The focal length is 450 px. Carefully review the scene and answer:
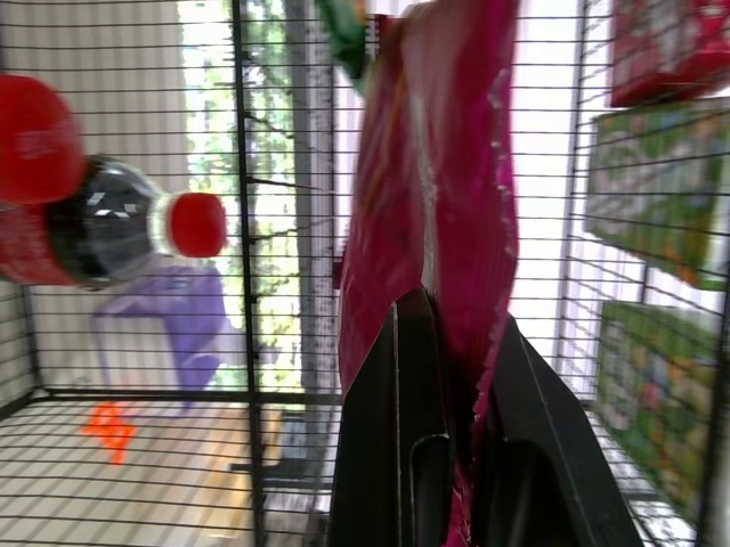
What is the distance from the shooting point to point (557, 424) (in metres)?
0.064

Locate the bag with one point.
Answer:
[439, 218]

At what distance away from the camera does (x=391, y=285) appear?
0.416ft

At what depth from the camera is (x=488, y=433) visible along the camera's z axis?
62 millimetres

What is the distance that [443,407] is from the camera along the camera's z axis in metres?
0.062

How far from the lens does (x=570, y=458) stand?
0.061 metres

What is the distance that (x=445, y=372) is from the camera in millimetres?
69

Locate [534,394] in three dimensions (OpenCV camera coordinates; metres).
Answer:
(0.026, 0.018, 0.066)

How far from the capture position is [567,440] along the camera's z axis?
0.205 ft

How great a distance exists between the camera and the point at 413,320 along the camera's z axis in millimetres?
76

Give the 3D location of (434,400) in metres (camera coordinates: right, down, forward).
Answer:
(0.011, 0.018, 0.063)
